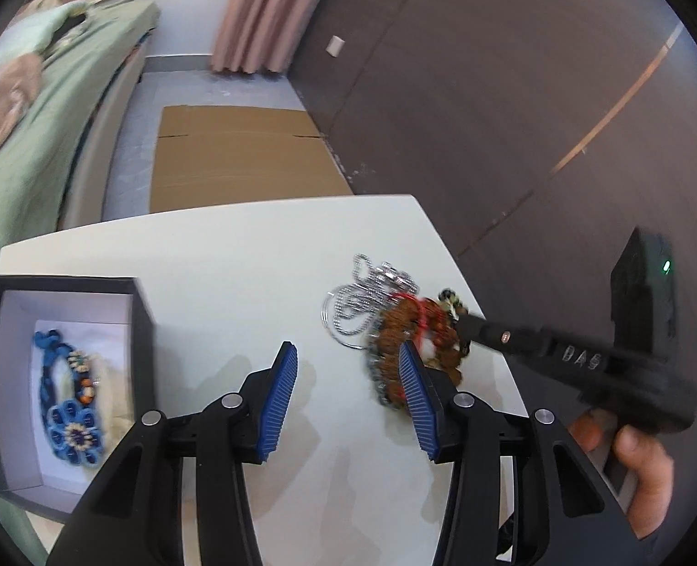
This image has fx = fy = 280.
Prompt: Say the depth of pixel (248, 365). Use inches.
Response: 6.5in

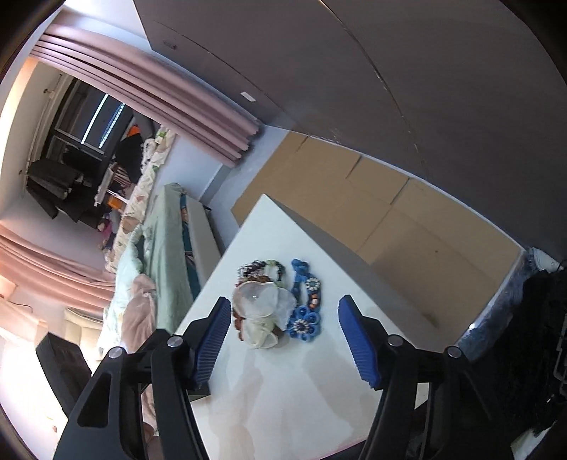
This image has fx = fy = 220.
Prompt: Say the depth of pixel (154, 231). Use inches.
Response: 42.0in

